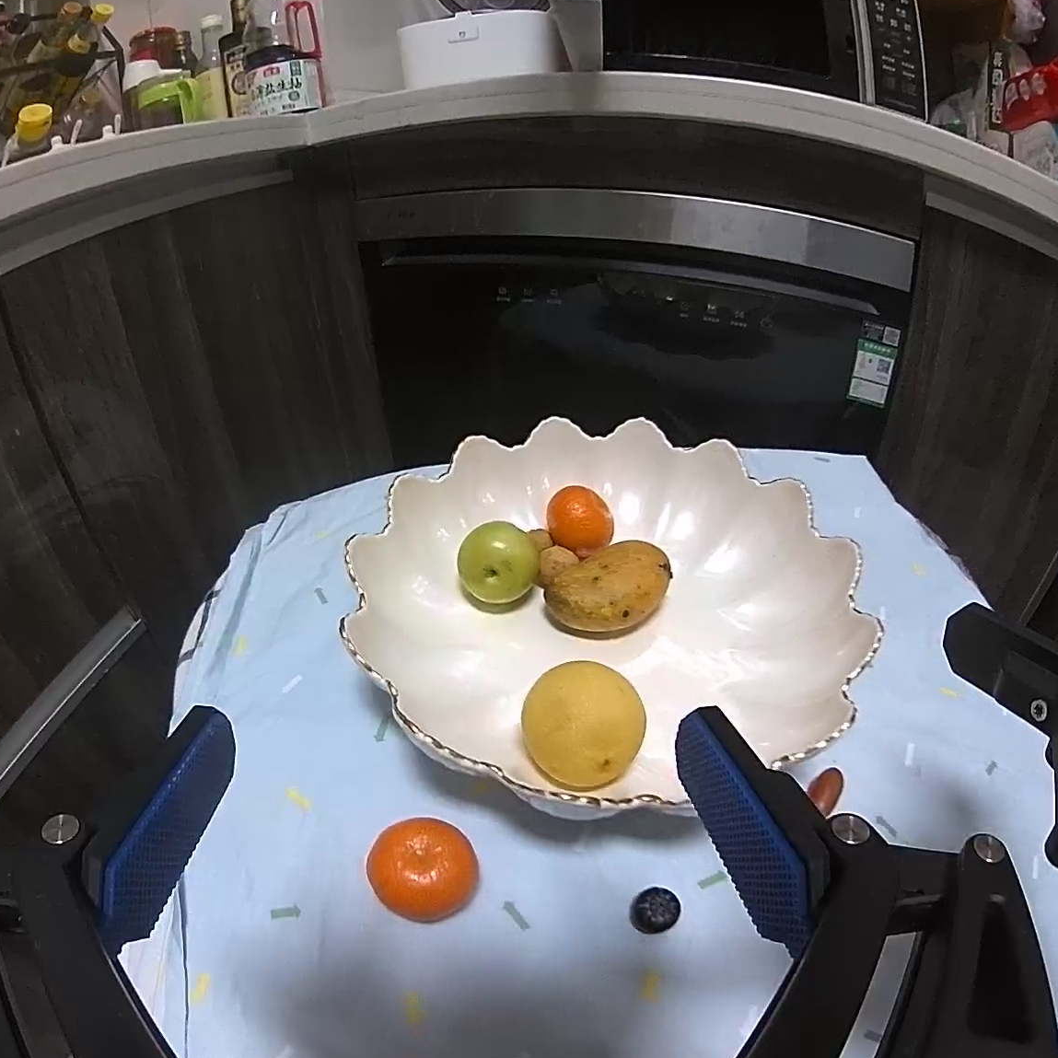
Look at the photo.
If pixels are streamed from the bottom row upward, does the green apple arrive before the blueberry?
no
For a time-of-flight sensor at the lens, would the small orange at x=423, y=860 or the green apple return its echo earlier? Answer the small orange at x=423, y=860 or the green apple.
the small orange
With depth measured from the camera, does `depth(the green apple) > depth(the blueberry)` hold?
yes
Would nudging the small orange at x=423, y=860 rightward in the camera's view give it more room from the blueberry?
no
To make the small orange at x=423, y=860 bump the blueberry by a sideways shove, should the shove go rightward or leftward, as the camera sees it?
rightward
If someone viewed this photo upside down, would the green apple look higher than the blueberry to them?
no
